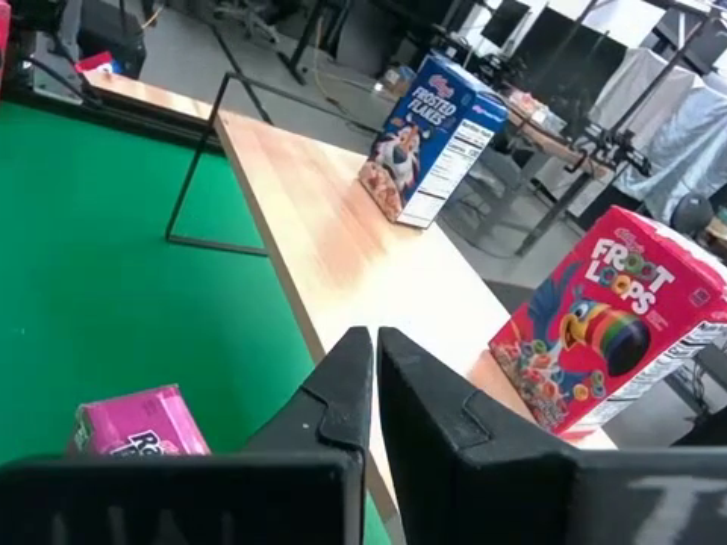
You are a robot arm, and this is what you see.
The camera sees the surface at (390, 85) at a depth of 16.5 ft.
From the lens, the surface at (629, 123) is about 12.3 ft away.
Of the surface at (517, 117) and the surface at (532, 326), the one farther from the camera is the surface at (517, 117).
